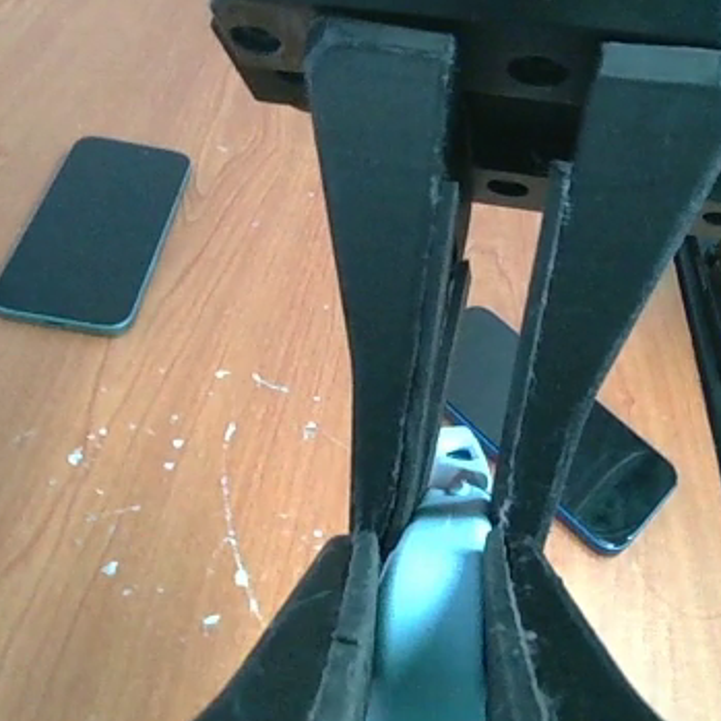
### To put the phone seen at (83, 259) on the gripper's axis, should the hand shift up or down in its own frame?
Down.

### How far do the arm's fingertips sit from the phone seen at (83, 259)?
38.3 centimetres.

